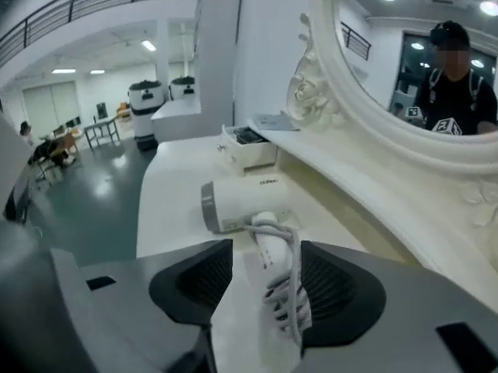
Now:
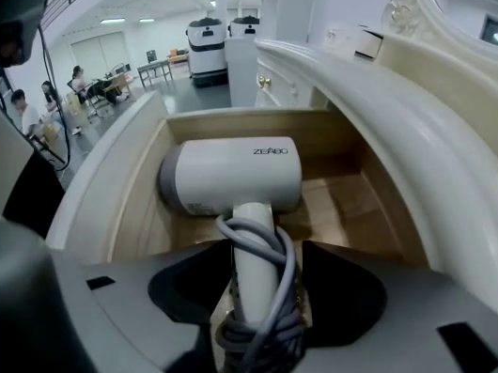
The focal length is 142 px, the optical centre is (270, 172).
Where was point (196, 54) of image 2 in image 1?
[137, 117]
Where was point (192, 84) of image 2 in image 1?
[137, 146]
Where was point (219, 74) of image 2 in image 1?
hidden
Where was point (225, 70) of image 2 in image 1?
hidden
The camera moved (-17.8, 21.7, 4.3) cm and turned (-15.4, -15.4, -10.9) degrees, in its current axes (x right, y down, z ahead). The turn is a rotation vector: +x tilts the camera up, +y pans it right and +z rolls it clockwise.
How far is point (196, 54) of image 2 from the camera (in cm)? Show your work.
Match in image 1: (137, 117)
Lens distortion: too large to triangulate
Depth by eye ~ 161.1 cm
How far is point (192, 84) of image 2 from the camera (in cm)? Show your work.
Match in image 1: (137, 146)
Lens distortion: too large to triangulate
Depth by eye ~ 211.0 cm
